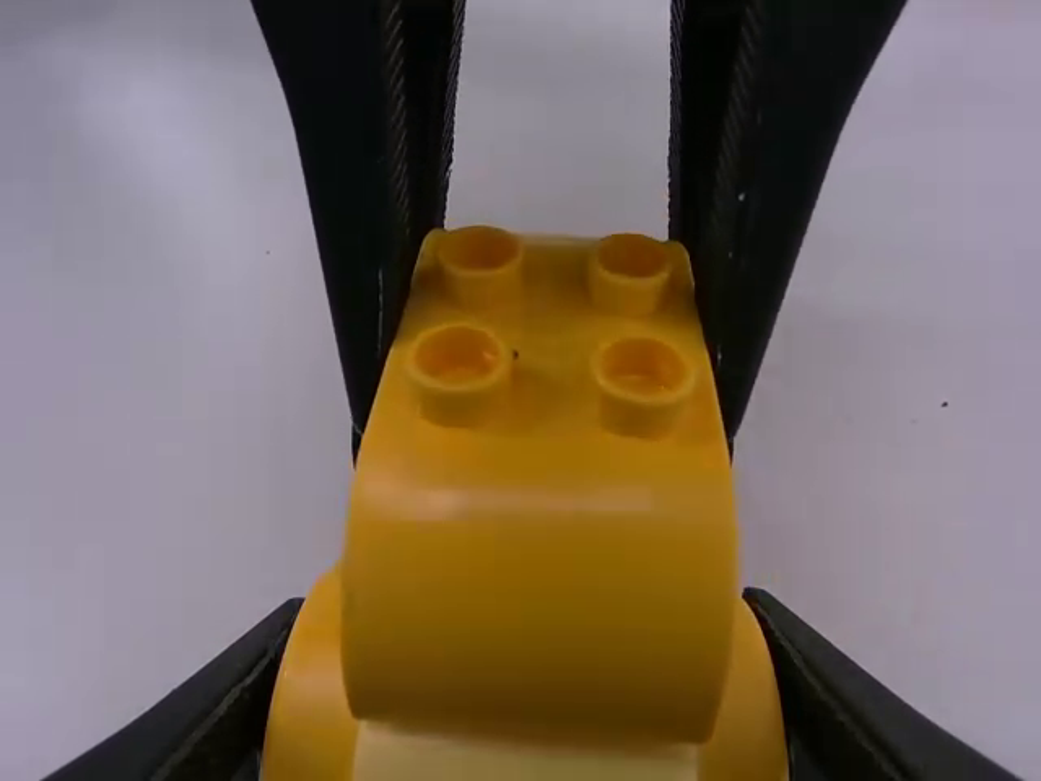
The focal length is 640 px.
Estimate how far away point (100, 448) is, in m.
0.127
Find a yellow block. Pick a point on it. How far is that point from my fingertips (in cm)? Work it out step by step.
Where the fingertips would meet: at (527, 632), depth ≈ 9.5 cm
Yellow block: at (540, 565), depth ≈ 5.7 cm
Ahead = object depth − fingertip depth = 5.7 − 9.5 = -3.8 cm
Right of the fingertips ≈ 0.1 cm
Down from the fingertips ≈ -2.0 cm
Straight-line distance = √(ahead² + right² + down²) = √((-3.8)² + 0.1² + (-2.0)²) = 4.3 cm
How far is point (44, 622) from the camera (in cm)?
10.4
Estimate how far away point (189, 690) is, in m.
0.066
